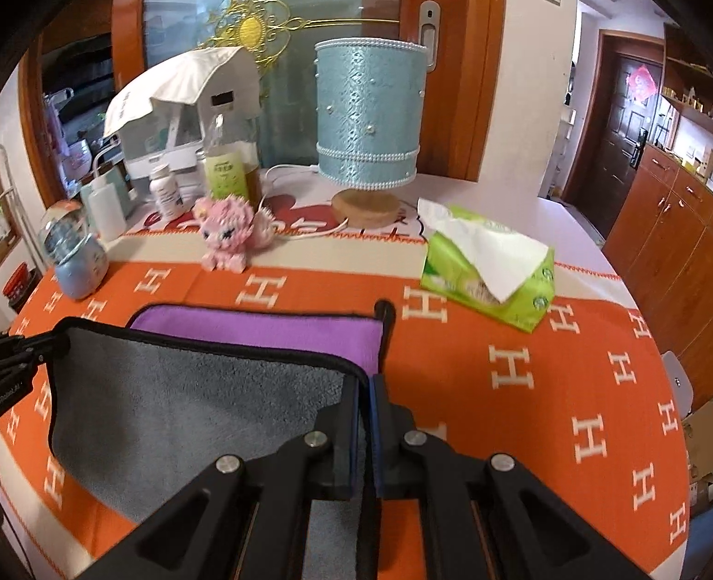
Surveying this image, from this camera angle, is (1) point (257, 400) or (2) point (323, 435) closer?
(2) point (323, 435)

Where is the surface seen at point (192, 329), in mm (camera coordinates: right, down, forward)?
(-165, 37, 247)

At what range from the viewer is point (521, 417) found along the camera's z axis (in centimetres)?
19.2

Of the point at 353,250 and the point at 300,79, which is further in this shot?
the point at 300,79

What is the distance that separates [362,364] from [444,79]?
52.8cm

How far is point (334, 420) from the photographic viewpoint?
86mm

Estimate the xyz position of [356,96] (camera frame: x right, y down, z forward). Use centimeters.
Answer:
(-0.1, -20.9, 25.3)

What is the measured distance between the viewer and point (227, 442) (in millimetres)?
130

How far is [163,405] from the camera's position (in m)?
0.138

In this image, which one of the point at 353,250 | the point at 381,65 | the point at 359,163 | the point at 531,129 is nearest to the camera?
the point at 381,65

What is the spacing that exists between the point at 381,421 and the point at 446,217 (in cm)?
22.6

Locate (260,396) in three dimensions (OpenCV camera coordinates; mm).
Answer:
(-51, 55, 136)

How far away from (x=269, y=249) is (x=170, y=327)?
15.7cm

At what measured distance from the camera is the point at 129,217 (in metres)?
0.457

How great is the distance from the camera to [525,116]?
16.44 inches

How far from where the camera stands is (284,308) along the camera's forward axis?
0.907 feet

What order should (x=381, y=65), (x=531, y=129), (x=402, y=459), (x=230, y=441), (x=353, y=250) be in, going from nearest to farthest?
(x=402, y=459)
(x=230, y=441)
(x=381, y=65)
(x=353, y=250)
(x=531, y=129)

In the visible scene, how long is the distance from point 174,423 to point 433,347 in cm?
21.6

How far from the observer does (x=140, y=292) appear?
294 millimetres

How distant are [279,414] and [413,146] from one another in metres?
0.317

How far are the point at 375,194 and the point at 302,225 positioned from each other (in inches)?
4.64

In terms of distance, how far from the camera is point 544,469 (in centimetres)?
15.6

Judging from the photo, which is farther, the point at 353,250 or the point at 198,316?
the point at 353,250
